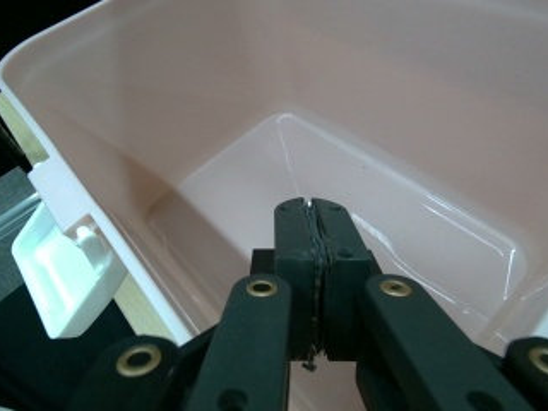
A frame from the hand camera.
How much distance separates the camera from the spot at pixel <173, 233>? No need to be exact. Don't use digits.

twenty-five centimetres

Give the range difference of the spot at pixel <101, 137> relative to the spot at pixel <19, 238>. No need to be exact. Don't use digits.

nine centimetres

Report the point-to-point distance between the spot at pixel <35, 218> and the spot at pixel <458, 156>. No need to be exact. Don't use digits.

nineteen centimetres

Which lies at a shorter distance from the camera: the spot at pixel <35, 218> or the spot at pixel <165, 274>?

the spot at pixel <35, 218>

Does the spot at pixel <458, 156> appear closer to the camera than the spot at pixel <9, 192> in this picture?

yes

So how far is the spot at pixel <101, 137> from the spot at pixel <19, 238>? No need to be exact. Don't use digits.

ten centimetres

How far off is the spot at pixel <9, 192> from the spot at pixel <173, 233>? No need to be exact. Don't use digits.

one hundred twenty-three centimetres

